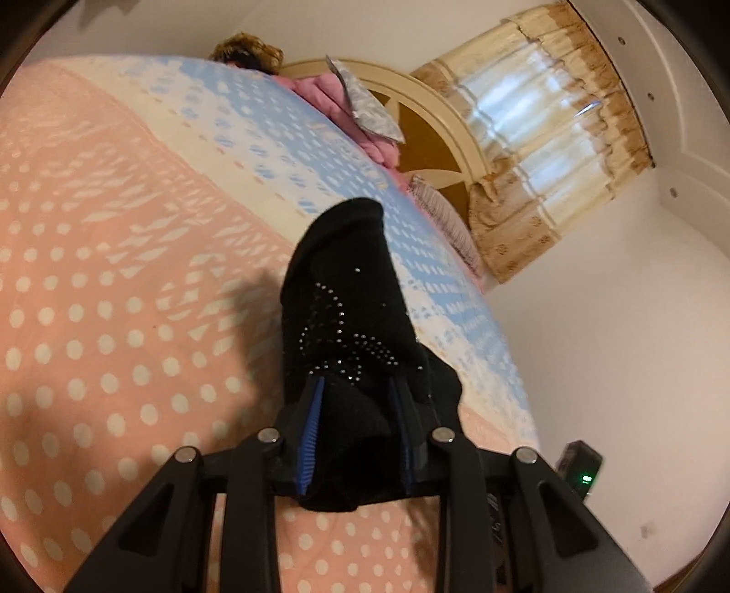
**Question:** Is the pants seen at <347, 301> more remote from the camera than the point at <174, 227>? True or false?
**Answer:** False.

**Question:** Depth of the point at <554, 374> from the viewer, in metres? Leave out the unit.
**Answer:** 1.52

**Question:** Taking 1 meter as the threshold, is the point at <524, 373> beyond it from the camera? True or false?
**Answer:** True.

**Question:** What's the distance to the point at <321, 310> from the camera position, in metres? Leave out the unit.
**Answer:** 0.14

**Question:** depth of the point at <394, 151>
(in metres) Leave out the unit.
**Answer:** 1.17

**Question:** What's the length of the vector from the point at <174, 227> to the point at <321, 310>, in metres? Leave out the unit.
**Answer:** 0.14

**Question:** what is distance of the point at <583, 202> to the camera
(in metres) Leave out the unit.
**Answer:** 1.43

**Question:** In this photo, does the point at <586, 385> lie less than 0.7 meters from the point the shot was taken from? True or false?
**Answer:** False.

